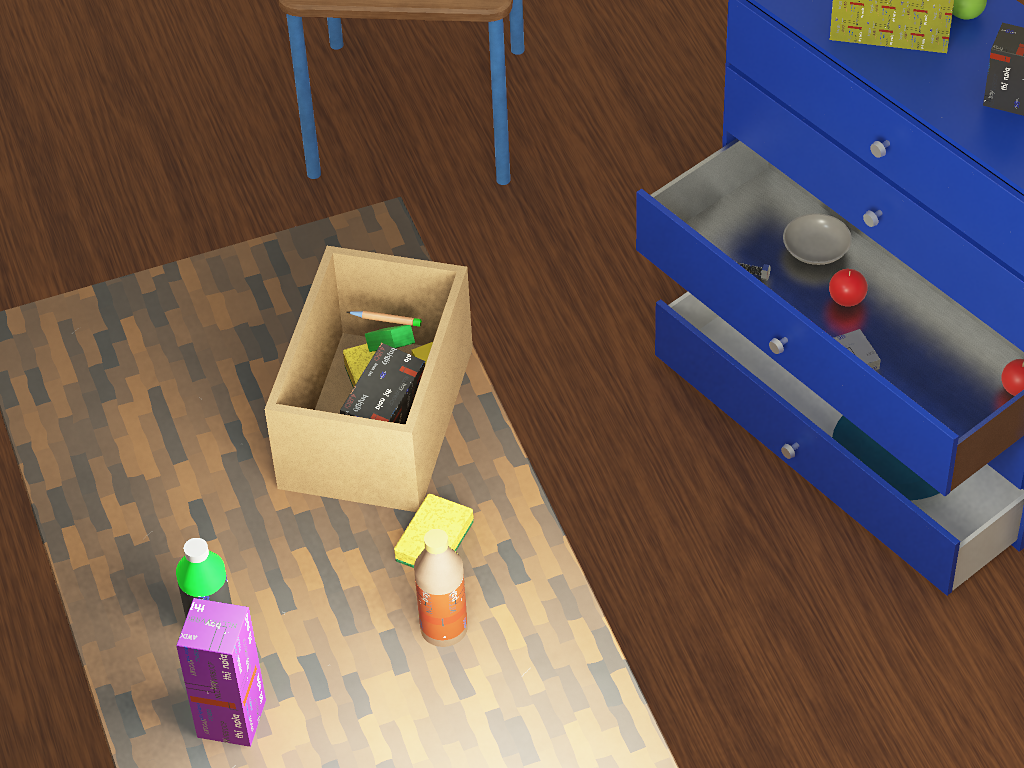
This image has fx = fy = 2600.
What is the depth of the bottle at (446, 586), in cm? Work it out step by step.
Physical size ≈ 6.2 cm
Edge pixels: (416, 590), (464, 585)
Apparent size = sqrt((464 - 416)^2 + (590 - 585)^2) = 48 px
Distance from the camera = focal length * physical size / apparent size = 2600 * 6.2 / 48 = 335.8 cm
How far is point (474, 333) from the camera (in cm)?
492.0
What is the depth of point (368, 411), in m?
3.46
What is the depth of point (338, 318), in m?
3.68
